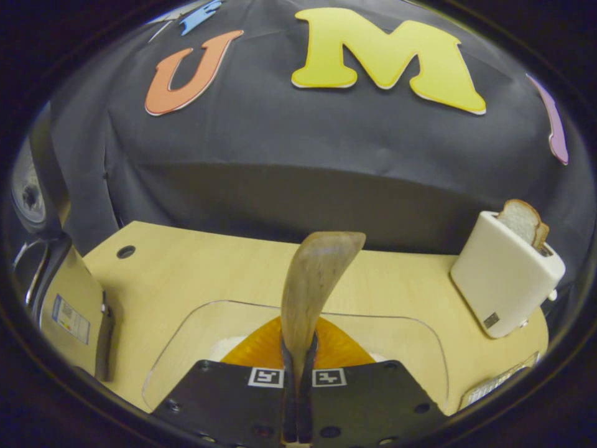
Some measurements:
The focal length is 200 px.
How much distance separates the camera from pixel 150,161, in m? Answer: 0.494 metres from the camera.
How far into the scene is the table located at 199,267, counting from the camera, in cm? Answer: I'd estimate 34.8 centimetres.
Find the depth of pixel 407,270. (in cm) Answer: 35.8 centimetres, roughly.
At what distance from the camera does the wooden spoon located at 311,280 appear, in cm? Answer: 8.5 centimetres.
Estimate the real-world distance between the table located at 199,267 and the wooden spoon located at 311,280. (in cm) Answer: Looks like 33.3 centimetres.
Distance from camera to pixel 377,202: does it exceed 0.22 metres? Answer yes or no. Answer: Yes.
